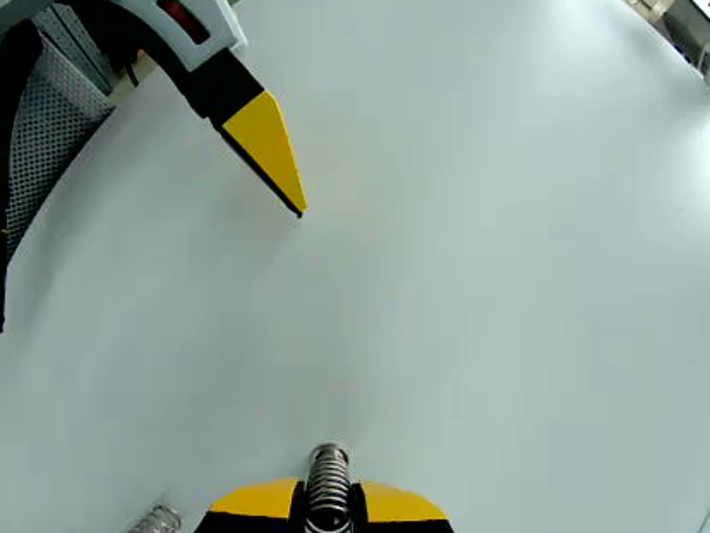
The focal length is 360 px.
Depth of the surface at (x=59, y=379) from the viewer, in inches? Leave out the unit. 5.4
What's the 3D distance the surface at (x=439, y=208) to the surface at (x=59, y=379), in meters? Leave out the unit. 0.217
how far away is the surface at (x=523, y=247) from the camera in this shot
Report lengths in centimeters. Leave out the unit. 17.7
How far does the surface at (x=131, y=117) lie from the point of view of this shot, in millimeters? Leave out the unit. 175
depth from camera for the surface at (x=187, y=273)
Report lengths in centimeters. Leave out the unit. 15.7
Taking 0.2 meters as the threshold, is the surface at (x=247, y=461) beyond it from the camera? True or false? False.
